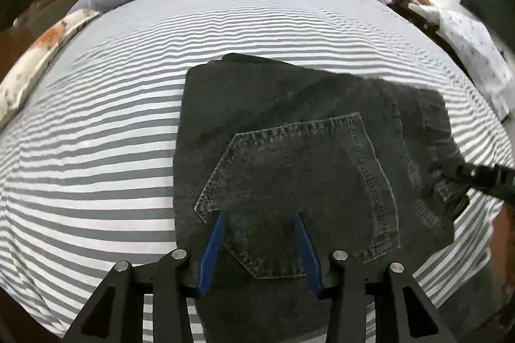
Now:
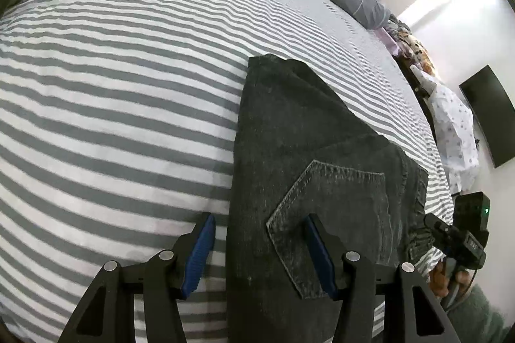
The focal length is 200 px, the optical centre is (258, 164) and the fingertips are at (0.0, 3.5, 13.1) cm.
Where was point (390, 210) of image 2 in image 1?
[379, 153]
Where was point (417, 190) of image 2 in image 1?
[423, 115]
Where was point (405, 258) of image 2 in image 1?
[434, 202]
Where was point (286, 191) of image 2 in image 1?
[210, 174]
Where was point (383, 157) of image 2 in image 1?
[355, 95]
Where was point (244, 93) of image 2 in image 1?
[182, 105]
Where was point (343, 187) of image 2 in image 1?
[286, 148]
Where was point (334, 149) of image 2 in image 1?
[269, 111]
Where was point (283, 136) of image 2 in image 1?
[204, 124]
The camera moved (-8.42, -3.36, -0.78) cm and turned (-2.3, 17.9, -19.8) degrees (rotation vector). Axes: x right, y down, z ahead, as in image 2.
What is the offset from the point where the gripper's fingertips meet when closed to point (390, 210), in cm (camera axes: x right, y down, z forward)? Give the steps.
Match in image 1: (379, 153)
Lens distortion: too large to triangulate
Depth by eye ~ 17.3 cm
Right of the camera ~ 13.9 cm
Down from the camera ~ 4.8 cm
From the fingertips = (right, down, depth) - fingertips = (13.9, 4.8, 17.3) - (0.0, 3.5, 13.1) = (13.9, 1.3, 4.2) cm
Would the fingertips close on that exact spot? no
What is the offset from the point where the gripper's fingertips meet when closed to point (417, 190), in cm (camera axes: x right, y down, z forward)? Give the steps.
Match in image 1: (423, 115)
Lens distortion: too large to triangulate
Depth by eye ~ 19.7 cm
Right of the camera ~ 20.6 cm
Down from the camera ~ 3.3 cm
From the fingertips = (right, down, depth) - fingertips = (20.6, 3.3, 19.7) - (0.0, 3.5, 13.1) = (20.6, -0.2, 6.6) cm
Would the fingertips close on that exact spot? no
